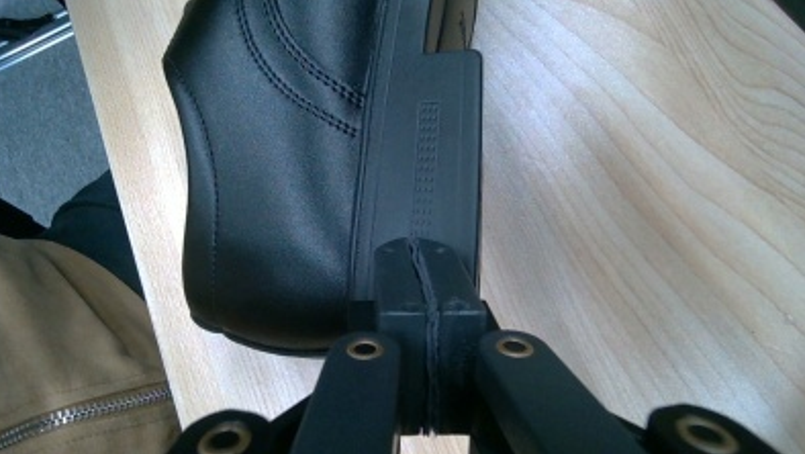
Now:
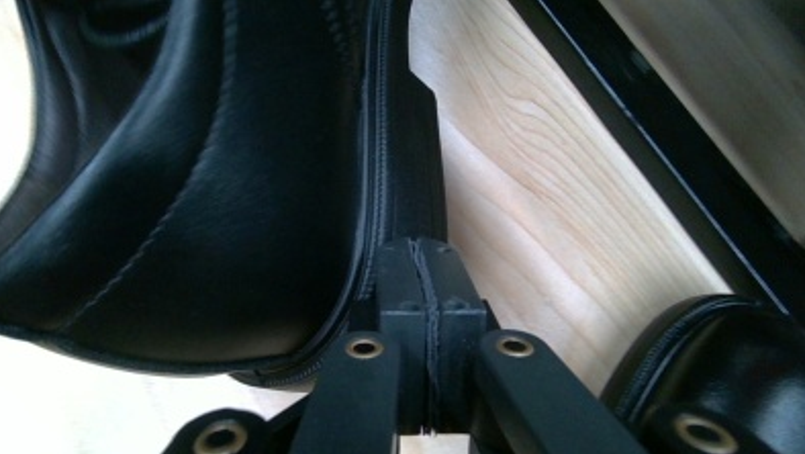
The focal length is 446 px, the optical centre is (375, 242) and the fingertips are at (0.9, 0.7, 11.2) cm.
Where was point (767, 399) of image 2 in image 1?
out of view
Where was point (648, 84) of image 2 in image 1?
out of view
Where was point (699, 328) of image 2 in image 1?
out of view
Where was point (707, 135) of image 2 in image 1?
out of view
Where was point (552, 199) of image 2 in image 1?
[798, 202]
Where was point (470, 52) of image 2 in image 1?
[695, 37]
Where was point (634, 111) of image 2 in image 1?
out of view
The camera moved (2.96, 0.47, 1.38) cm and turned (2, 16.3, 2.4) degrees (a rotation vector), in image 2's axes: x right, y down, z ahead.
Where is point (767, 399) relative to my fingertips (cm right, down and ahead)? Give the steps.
Match in image 1: out of view, so can't triangulate
Depth by eye ≈ 11.9 cm
Right of the camera = (x - centre x) * depth / focal length = (767 - 375) * 11.9 / 446 = 10.5 cm
Down from the camera = (y - centre y) * depth / focal length = (399 - 242) * 11.9 / 446 = 4.2 cm
Offset = (right, down, depth) - fingertips = (10.5, 4.2, 11.9) - (0.9, 0.7, 11.2) = (9.6, 3.5, 0.7) cm
Between the fingers? no
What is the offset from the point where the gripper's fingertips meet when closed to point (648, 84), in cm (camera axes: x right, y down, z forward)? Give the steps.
Match in image 1: out of view, so can't triangulate
Depth by eye ≈ 19.8 cm
Right of the camera ≈ 12.3 cm
Down from the camera ≈ -7.1 cm
Offset = (right, down, depth) - fingertips = (12.3, -7.1, 19.8) - (0.9, 0.7, 11.2) = (11.4, -7.8, 8.6) cm
Between the fingers? no
